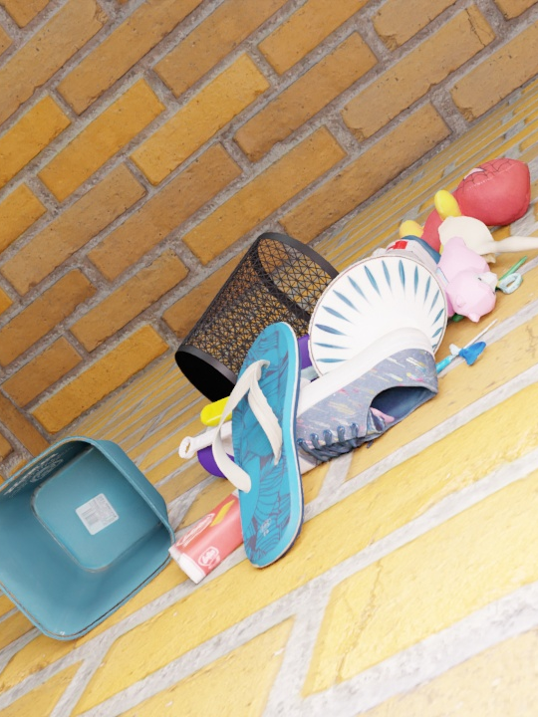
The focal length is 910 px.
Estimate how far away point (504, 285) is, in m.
1.124
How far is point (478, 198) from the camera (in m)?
1.349
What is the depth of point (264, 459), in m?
0.905
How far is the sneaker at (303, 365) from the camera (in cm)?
126.4
